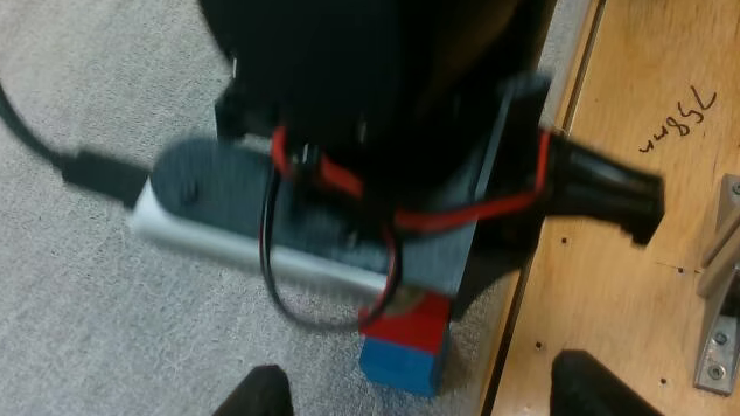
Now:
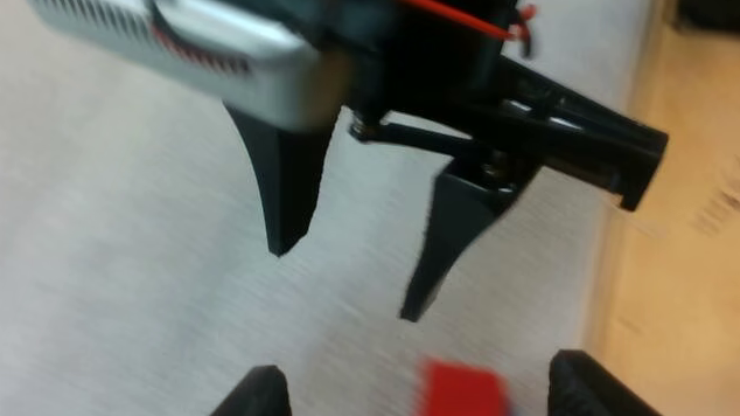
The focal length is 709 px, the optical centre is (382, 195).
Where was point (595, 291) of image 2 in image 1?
hidden
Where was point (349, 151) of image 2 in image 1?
hidden
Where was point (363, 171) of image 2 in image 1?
hidden
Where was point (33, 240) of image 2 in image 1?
out of view
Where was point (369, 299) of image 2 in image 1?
hidden
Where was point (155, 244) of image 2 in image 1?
hidden
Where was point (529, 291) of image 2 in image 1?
hidden
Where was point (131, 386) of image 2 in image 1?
[61, 303]
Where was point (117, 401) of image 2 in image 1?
[47, 318]
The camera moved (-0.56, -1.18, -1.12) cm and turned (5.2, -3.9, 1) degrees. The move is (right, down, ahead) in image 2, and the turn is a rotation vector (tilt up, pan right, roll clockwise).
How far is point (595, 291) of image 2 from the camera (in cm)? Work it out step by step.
Match in image 1: hidden, so can't triangulate
Depth by eye ≈ 45.4 cm
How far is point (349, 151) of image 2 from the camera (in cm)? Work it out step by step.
Match in image 1: hidden, so can't triangulate
Depth by eye ≈ 55.2 cm
